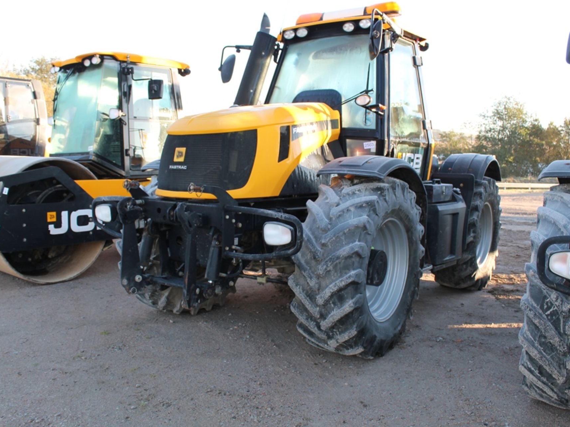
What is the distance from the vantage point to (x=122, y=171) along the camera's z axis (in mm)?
7404

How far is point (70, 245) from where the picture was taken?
6.38 m

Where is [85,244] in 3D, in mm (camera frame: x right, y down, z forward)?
(-2510, 391, 6352)

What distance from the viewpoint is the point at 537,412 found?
2.87 meters

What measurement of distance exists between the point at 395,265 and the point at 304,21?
2445 millimetres

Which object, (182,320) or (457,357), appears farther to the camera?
(182,320)

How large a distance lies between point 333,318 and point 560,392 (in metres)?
1.30

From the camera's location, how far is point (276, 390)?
10.6 ft

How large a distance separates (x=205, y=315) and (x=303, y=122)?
2.03 metres

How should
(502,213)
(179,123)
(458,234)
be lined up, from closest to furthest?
(179,123)
(458,234)
(502,213)

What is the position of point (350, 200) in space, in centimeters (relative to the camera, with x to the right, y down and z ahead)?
(45, -9, 348)

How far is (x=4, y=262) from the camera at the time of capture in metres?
5.53

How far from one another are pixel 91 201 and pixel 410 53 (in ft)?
13.2

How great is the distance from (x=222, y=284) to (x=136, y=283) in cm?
70

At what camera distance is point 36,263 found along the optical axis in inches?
241

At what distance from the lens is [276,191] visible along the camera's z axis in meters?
3.78

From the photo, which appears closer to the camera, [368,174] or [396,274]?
[368,174]

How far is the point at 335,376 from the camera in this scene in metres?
3.46

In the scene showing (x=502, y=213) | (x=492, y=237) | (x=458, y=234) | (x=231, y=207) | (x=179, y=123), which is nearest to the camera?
(x=231, y=207)

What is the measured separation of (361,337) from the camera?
11.2 ft

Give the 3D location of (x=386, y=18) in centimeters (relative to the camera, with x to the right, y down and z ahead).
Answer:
(85, -163, 424)

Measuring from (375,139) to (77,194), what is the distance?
356 cm

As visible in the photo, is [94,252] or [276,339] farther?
[94,252]
